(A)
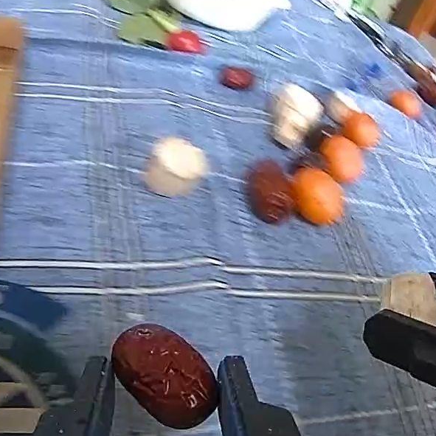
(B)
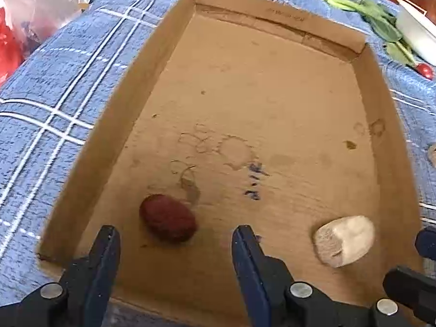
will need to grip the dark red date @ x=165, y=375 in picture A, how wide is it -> roughly 21 millimeters
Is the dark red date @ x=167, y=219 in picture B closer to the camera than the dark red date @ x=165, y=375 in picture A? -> no
